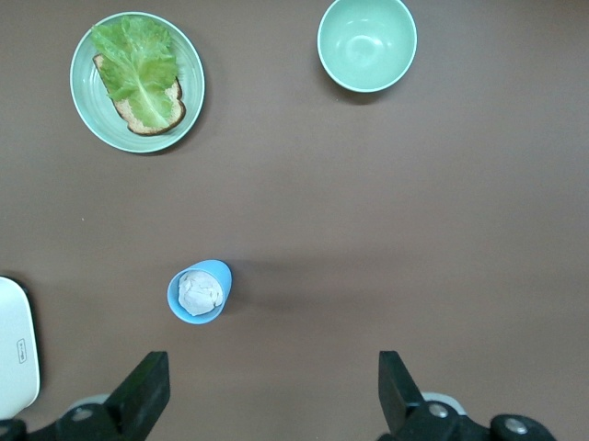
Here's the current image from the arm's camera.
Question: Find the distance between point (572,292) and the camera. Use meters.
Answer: 0.578 meters.

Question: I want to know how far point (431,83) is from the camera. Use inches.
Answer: 21.1 inches.

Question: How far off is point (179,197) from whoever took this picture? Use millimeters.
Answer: 569 millimeters.

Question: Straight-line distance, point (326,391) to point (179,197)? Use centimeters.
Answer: 40.9 centimeters.

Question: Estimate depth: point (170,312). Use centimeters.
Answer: 59.7 centimeters.

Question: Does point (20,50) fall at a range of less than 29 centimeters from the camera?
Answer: No.

